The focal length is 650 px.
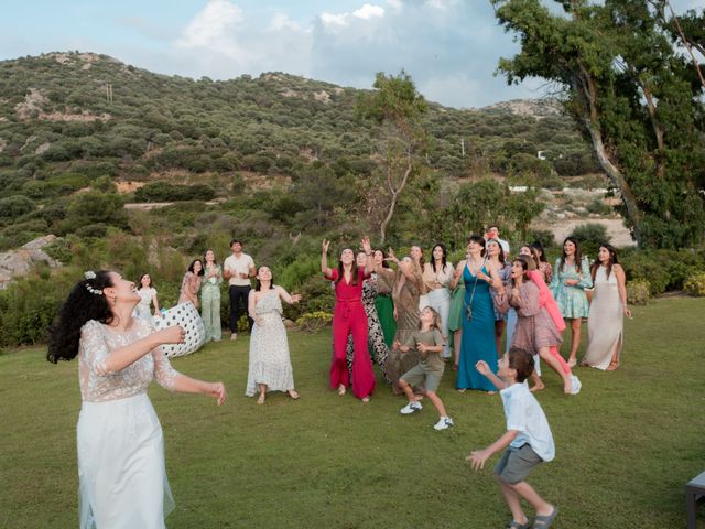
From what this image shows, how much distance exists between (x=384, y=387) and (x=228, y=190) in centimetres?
3745

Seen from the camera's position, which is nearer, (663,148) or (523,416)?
(523,416)

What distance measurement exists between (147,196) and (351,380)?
37.3 m

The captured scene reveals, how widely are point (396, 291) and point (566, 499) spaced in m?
3.57

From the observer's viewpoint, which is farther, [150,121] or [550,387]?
[150,121]

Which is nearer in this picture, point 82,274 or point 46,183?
point 82,274

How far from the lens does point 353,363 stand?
7977 mm

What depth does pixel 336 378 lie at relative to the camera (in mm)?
8344

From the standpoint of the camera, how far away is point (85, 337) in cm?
349

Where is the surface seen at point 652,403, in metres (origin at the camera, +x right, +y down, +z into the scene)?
(3.28, 1.52, 7.13)

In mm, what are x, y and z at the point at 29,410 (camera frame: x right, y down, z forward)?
(-4123, 1861, 8320)

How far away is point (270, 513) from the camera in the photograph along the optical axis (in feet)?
16.3

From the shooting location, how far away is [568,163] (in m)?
51.8

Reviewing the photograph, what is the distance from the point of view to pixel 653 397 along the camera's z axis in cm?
736

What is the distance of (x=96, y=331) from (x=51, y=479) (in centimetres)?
319

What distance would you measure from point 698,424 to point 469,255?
3165mm

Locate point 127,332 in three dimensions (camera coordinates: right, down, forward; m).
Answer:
(-1.27, 0.38, 3.68)

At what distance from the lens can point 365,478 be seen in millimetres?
5535

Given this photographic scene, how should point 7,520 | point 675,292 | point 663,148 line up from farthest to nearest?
point 663,148
point 675,292
point 7,520

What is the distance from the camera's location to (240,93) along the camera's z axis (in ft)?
254

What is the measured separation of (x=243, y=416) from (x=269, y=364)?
0.73 meters

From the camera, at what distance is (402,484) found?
5.40 metres

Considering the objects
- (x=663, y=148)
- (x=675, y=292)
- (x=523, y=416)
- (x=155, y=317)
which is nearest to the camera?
(x=523, y=416)
